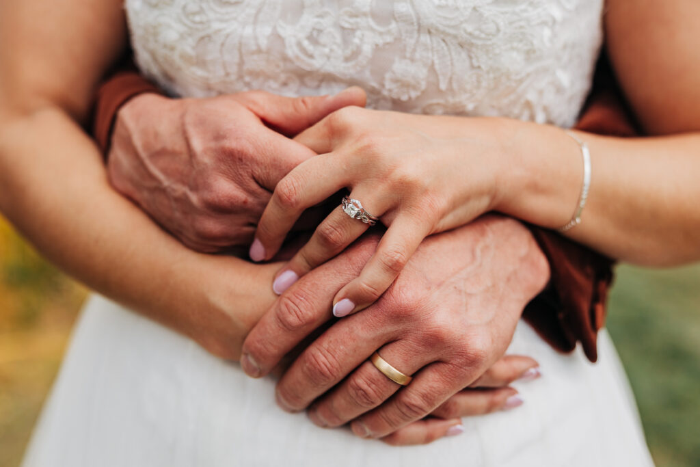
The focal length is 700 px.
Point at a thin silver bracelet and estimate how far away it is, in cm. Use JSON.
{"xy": [583, 188], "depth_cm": 34.6}
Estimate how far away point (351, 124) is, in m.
0.311
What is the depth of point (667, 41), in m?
0.339
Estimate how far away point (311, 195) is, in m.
0.307
